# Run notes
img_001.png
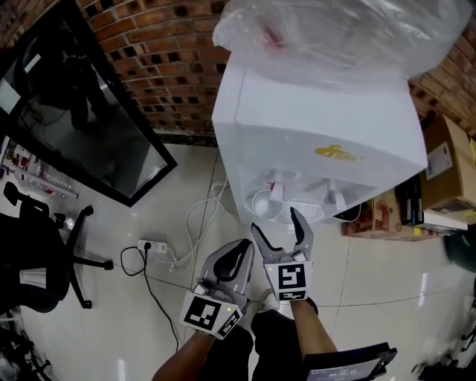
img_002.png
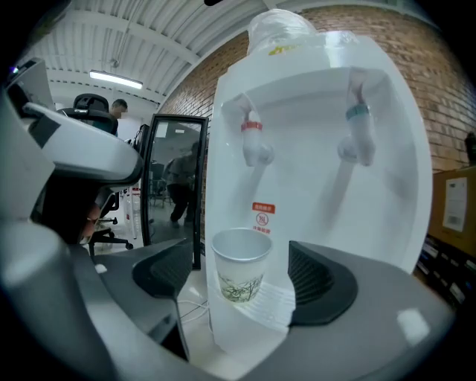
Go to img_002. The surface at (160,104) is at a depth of 218.4 cm.
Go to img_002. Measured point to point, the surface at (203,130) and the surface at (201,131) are 1.0 cm apart.
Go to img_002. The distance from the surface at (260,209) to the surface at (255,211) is 0.8 cm.
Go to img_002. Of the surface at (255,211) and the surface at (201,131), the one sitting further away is the surface at (201,131).
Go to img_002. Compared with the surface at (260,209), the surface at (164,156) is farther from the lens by 44.0 cm.
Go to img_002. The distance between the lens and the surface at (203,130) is 63.2 cm.
